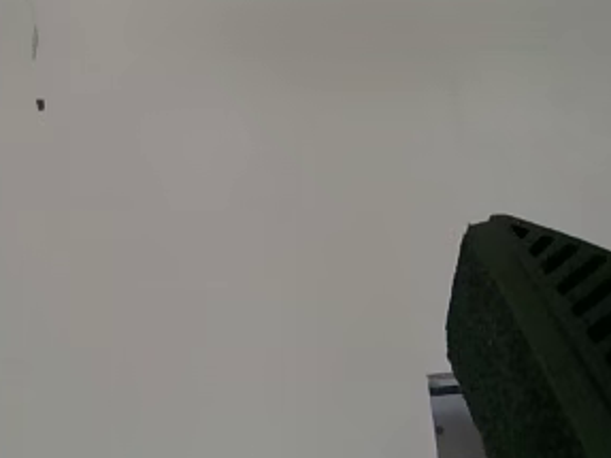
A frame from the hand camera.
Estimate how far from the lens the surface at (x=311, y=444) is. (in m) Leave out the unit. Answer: 0.412
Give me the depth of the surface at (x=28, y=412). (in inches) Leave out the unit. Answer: 14.9
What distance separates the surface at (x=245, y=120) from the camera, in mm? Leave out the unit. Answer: 442
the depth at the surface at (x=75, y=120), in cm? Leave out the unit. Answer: 41.7
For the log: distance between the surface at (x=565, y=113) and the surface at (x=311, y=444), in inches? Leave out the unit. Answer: 9.4
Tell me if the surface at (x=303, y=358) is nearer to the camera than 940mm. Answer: Yes
